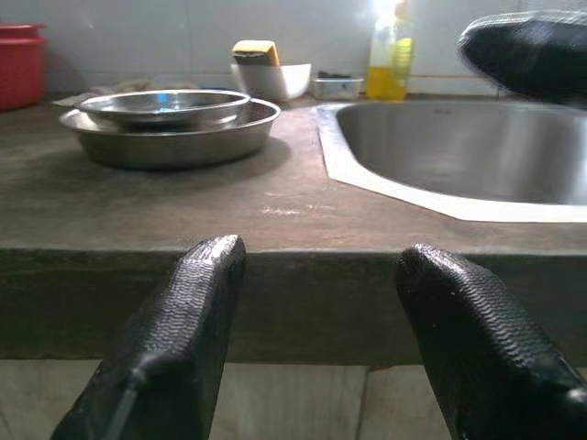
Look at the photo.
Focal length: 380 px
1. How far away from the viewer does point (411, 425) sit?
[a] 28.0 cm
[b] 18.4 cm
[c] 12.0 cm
[a]
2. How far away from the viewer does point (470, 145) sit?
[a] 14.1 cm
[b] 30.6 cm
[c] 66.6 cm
[c]
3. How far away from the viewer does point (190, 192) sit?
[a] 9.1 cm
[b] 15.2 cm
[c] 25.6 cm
[c]
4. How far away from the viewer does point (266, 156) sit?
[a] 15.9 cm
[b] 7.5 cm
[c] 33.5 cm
[c]
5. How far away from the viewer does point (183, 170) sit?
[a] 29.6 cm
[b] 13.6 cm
[a]
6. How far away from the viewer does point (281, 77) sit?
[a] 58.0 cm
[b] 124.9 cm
[a]
